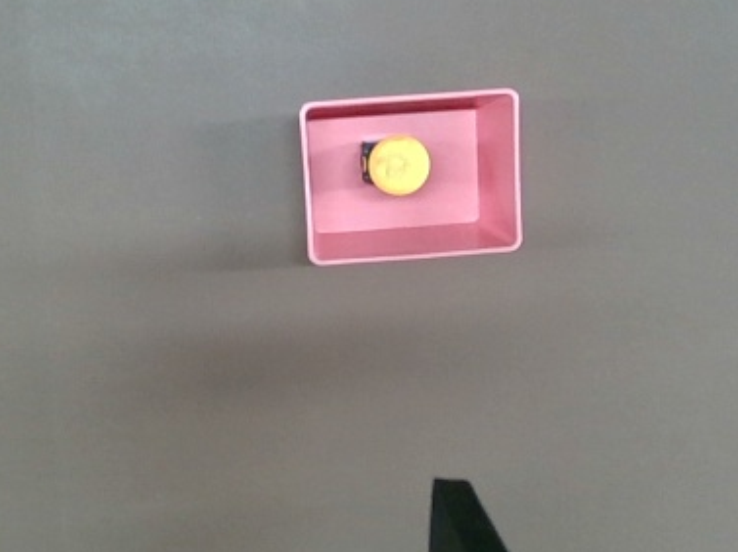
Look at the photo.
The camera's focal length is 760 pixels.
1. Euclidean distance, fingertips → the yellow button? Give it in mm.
Approximately 353 mm
